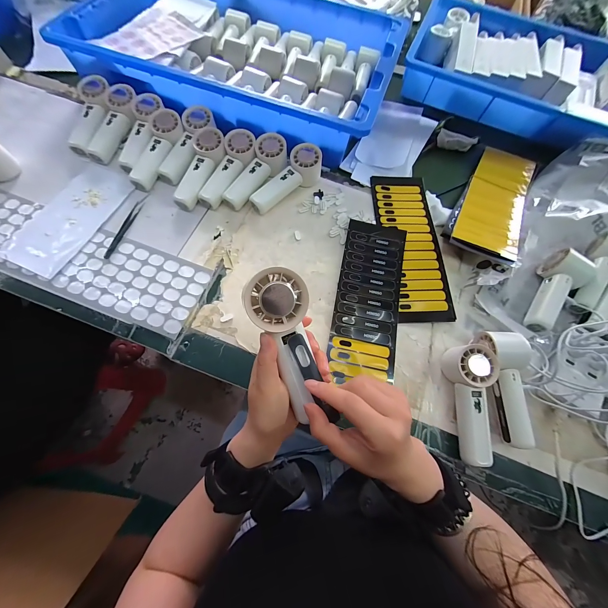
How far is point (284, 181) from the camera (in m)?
0.450
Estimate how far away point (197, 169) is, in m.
0.455
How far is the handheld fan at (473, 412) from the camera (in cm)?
36.6
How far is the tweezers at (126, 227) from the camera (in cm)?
45.5
